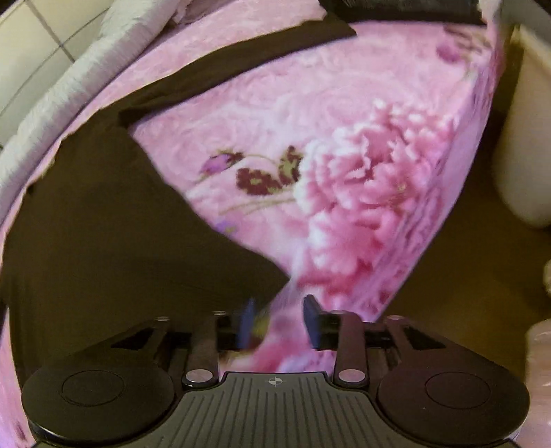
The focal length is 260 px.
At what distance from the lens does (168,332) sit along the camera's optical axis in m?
0.07

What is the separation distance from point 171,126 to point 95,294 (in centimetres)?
24.7

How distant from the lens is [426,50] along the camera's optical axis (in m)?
0.28

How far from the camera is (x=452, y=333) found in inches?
20.44

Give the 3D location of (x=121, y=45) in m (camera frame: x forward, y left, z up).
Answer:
(0.493, 0.450, 0.538)

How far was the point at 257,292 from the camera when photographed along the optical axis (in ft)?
0.60

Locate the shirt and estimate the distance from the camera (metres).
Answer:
[101, 241], 0.253 metres

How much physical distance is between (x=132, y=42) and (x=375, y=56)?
0.68m

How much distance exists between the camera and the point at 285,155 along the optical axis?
24.4 cm

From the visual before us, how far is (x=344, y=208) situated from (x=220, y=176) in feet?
0.42

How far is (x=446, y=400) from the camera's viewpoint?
0.123 ft

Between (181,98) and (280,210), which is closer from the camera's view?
(280,210)

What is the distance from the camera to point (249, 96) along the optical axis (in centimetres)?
30.4

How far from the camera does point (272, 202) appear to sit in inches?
8.81

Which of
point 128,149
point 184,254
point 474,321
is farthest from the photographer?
point 474,321

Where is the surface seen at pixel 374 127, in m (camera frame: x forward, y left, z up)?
(0.234, -0.104, 0.102)

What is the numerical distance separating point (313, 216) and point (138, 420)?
0.626 ft

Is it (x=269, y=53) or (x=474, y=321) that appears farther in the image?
(x=474, y=321)

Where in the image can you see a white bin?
(529,136)

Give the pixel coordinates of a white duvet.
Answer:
(67, 85)
